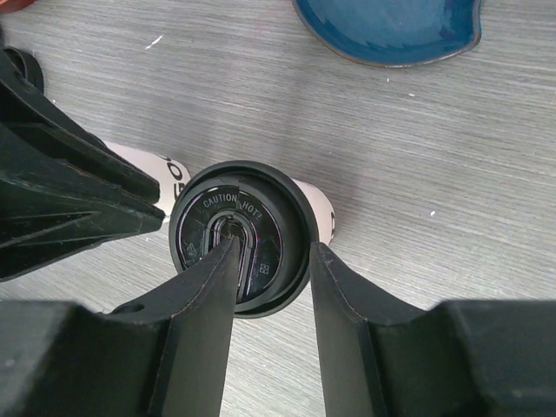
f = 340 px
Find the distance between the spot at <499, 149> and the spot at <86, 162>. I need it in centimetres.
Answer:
25.7cm.
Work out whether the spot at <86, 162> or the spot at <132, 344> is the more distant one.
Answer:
The spot at <86, 162>.
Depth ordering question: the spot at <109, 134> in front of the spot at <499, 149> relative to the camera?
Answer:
No.
